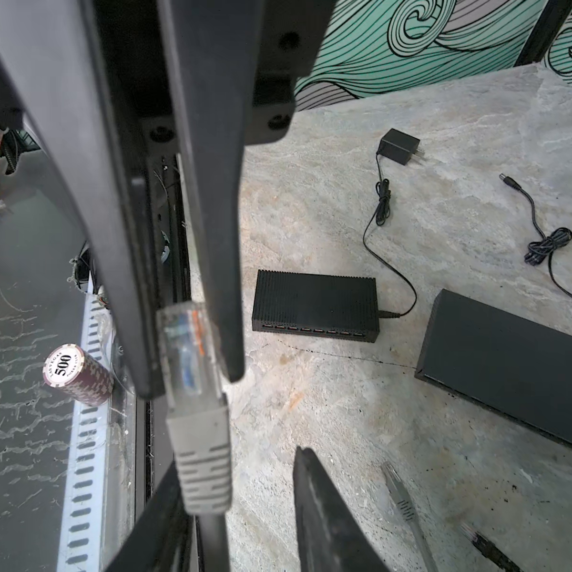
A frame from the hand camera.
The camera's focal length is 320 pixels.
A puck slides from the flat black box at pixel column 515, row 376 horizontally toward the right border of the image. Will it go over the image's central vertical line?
no
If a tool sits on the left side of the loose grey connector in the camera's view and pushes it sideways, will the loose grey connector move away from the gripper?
yes
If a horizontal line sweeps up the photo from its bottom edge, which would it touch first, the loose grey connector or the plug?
the loose grey connector
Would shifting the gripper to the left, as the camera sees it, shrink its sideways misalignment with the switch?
no
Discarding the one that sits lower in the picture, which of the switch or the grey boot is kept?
the switch
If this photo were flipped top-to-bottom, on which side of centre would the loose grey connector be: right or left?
right
